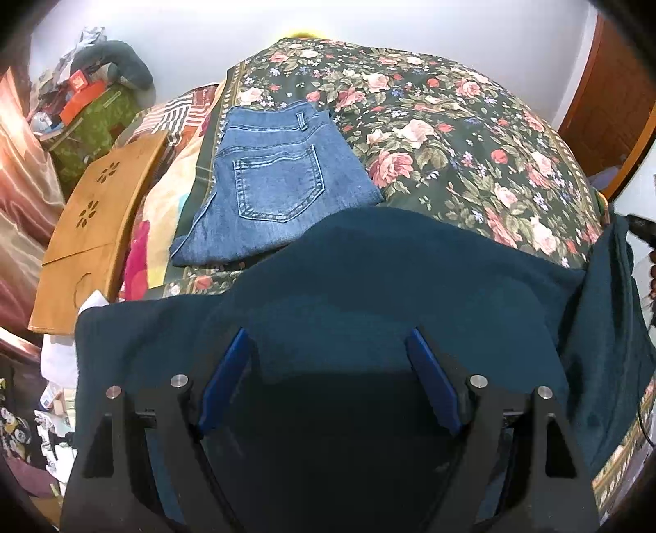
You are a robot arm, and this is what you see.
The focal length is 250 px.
> How far back from the lens is point (441,377)? No need to be exact.
7 centimetres
> Now determine: point (260,341) or point (214,106), which is farther from the camera?
point (214,106)
> How far is it from point (318,429) over to point (500,142)? No need to be exact.
40 centimetres
> What's the straight distance from point (309,120) over to point (214,106)? No need to be exact.
26 centimetres
